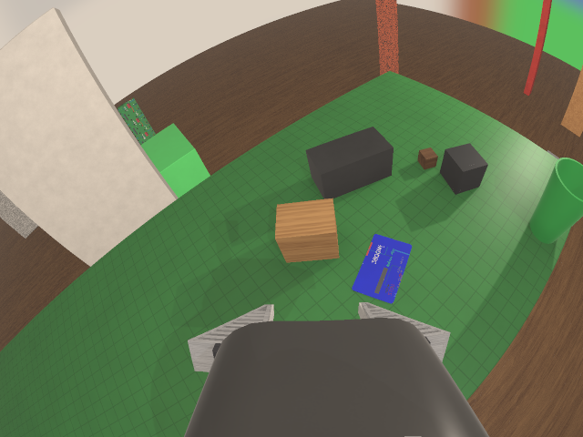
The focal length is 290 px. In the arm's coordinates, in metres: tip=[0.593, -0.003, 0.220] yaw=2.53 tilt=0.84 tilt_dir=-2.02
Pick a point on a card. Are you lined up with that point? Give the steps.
Card: pixel (383, 269)
Spot straight below the gripper: (335, 354)
Offset right in the image ≈ 0.066 m
Offset up in the image ≈ 0.101 m
Image right, in the arm's axes = (cos(yaw), sin(yaw)) = (cos(2.53), sin(2.53)) = (-0.819, 0.574)
Image up, in the arm's axes = (-sin(yaw), cos(yaw)) = (-0.574, -0.819)
Move = offset right × image right + offset up × image up = 0.066 × (-0.819, 0.574) + 0.101 × (-0.574, -0.819) = (-0.112, -0.045) m
New position = tip + move = (0.593, -0.003) + (-0.112, -0.045) = (0.481, -0.048) m
Length of the move = √((-0.112)² + (-0.045)²) = 0.121 m
Lined up (within 0.02 m)? 0.121 ≥ 0.02, so no
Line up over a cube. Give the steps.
Cube: pixel (463, 167)
Spot straight below the gripper: (335, 354)
Offset right in the image ≈ 0.203 m
Offset up in the image ≈ 0.212 m
Image right, in the arm's axes = (cos(yaw), sin(yaw)) = (cos(2.53), sin(2.53)) = (-0.819, 0.574)
Image up, in the arm's axes = (-sin(yaw), cos(yaw)) = (-0.574, -0.819)
Move = offset right × image right + offset up × image up = 0.203 × (-0.819, 0.574) + 0.212 × (-0.574, -0.819) = (-0.288, -0.057) m
New position = tip + move = (0.593, -0.003) + (-0.288, -0.057) = (0.305, -0.060) m
Length of the move = √((-0.288)² + (-0.057)²) = 0.294 m
Lined up to begin with (within 0.02 m)? 0.294 ≥ 0.02, so no
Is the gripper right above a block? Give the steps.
Block: pixel (307, 230)
Spot straight below the gripper: (335, 354)
Offset right in the image ≈ -0.020 m
Offset up in the image ≈ 0.130 m
Image right, in the arm's axes = (cos(yaw), sin(yaw)) = (cos(2.53), sin(2.53)) = (-0.819, 0.574)
Image up, in the arm's axes = (-sin(yaw), cos(yaw)) = (-0.574, -0.819)
Move = offset right × image right + offset up × image up = -0.020 × (-0.819, 0.574) + 0.130 × (-0.574, -0.819) = (-0.058, -0.118) m
New position = tip + move = (0.593, -0.003) + (-0.058, -0.118) = (0.535, -0.121) m
Length of the move = √((-0.058)² + (-0.118)²) = 0.131 m
Lined up (within 0.02 m)? 0.131 ≥ 0.02, so no
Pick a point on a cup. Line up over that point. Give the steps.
Cup: pixel (559, 201)
Spot straight below the gripper: (335, 354)
Offset right in the image ≈ 0.301 m
Offset up in the image ≈ 0.110 m
Image right, in the arm's axes = (cos(yaw), sin(yaw)) = (cos(2.53), sin(2.53)) = (-0.819, 0.574)
Image up, in the arm's axes = (-sin(yaw), cos(yaw)) = (-0.574, -0.819)
Move = offset right × image right + offset up × image up = 0.301 × (-0.819, 0.574) + 0.110 × (-0.574, -0.819) = (-0.310, 0.083) m
New position = tip + move = (0.593, -0.003) + (-0.310, 0.083) = (0.283, 0.080) m
Length of the move = √((-0.310)² + 0.083²) = 0.321 m
Lined up to begin with (within 0.02 m)? 0.321 ≥ 0.02, so no
